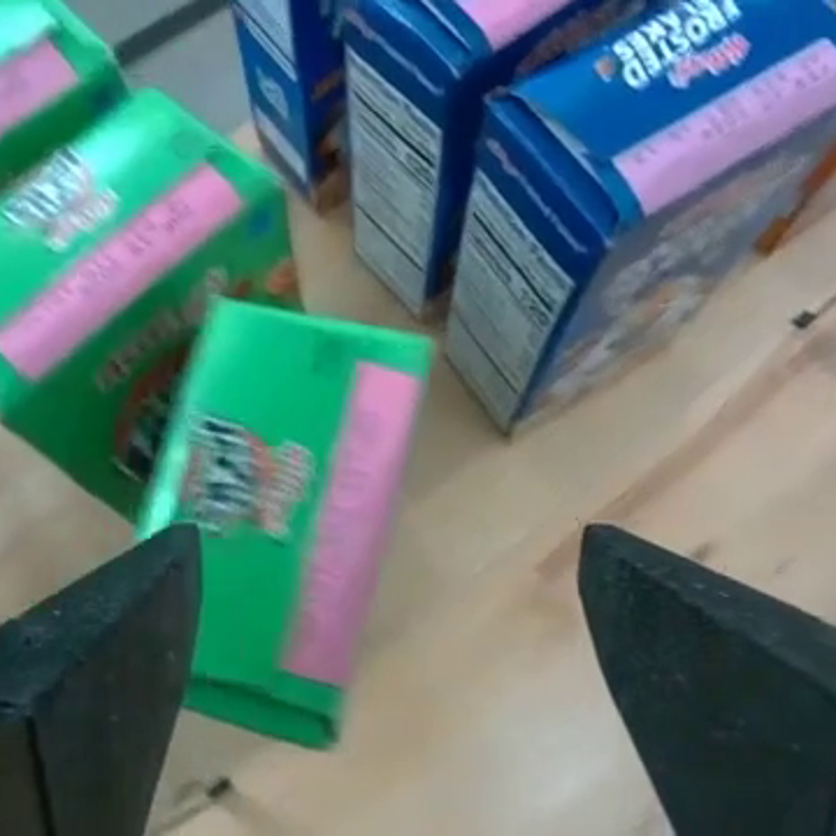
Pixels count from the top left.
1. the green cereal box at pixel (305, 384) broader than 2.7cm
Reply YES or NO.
YES
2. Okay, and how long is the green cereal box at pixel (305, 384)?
6.8cm
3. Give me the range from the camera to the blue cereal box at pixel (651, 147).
14.3cm
